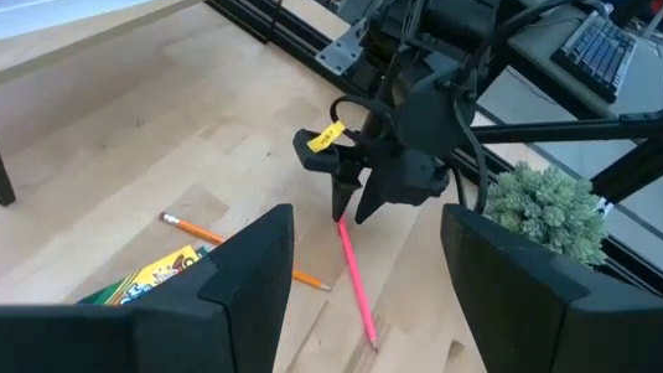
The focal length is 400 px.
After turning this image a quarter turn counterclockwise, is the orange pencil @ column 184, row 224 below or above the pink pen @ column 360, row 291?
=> below
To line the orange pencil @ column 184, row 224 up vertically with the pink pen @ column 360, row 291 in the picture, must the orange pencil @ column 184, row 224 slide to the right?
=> yes
